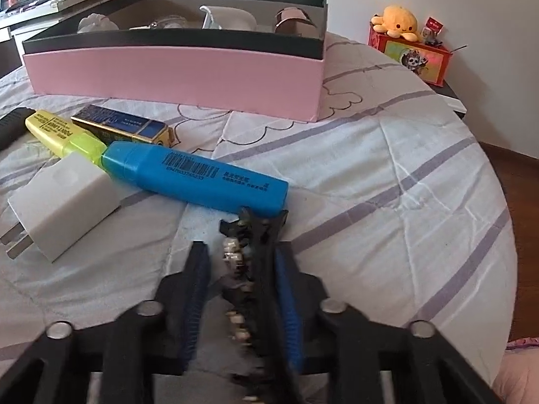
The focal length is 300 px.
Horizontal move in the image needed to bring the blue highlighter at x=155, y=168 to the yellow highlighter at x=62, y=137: left.
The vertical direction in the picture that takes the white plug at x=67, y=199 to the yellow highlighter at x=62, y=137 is up.
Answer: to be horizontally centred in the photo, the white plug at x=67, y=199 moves right.
